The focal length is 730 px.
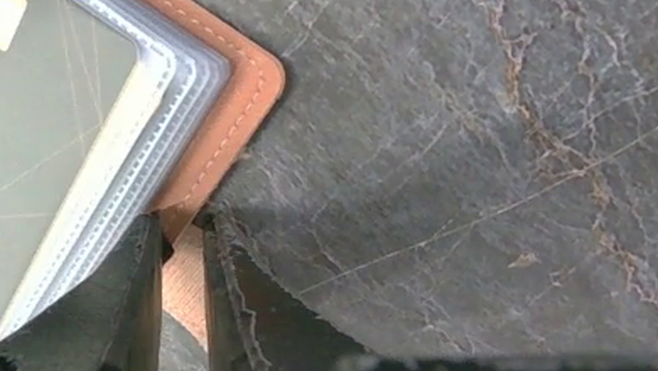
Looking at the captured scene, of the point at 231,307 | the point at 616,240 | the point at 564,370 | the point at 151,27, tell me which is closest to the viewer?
the point at 564,370

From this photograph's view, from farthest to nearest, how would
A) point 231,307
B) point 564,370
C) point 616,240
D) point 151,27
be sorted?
1. point 616,240
2. point 151,27
3. point 231,307
4. point 564,370

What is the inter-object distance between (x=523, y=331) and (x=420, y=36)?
0.064 m

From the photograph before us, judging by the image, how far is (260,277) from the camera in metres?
0.107

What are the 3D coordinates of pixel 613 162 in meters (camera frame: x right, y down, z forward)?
(0.049, -0.004, 0.142)

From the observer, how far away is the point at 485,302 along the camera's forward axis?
0.508 feet

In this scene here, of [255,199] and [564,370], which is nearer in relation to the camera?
[564,370]

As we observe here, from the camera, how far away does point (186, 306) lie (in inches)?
6.24

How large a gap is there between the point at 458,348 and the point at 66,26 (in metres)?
0.102

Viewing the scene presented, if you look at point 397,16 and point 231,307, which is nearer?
point 231,307

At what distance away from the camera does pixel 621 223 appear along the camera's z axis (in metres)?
0.146

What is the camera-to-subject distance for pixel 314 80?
0.458ft

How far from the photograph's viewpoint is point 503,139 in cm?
14.1

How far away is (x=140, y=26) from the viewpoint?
0.121m

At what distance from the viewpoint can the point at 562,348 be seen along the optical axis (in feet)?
0.516

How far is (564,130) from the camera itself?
0.140m

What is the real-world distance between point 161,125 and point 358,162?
4.0 centimetres

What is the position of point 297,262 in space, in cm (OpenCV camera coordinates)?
(-0.7, 1.6, 15.5)

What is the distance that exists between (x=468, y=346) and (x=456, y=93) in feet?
0.177

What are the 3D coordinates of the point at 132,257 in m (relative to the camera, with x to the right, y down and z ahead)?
(-0.031, 0.011, 0.111)

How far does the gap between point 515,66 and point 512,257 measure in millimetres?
38

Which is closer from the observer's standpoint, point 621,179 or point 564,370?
point 564,370

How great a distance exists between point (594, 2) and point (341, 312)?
7.6 centimetres
